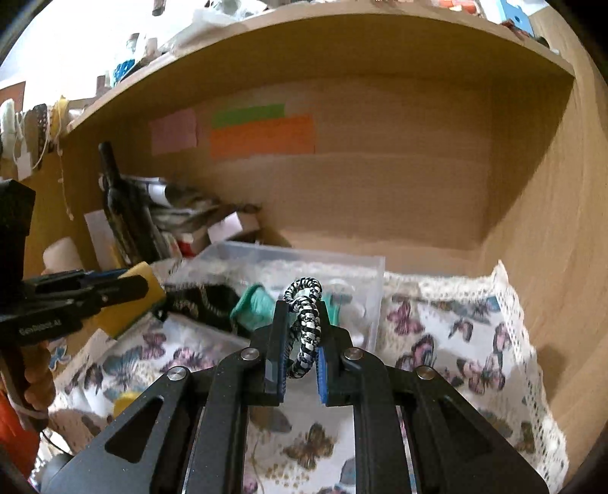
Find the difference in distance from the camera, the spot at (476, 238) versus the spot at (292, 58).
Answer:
Measured from the camera, the spot at (476, 238) sits behind the spot at (292, 58) by 13.7 centimeters.
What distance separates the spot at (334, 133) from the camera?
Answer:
The spot at (334, 133) lies at roughly 34.1 centimeters from the camera.
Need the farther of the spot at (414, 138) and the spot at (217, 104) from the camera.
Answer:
Depth comparison of the spot at (414, 138) and the spot at (217, 104): the farther is the spot at (217, 104).
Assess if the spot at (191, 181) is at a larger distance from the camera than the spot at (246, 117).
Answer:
Yep
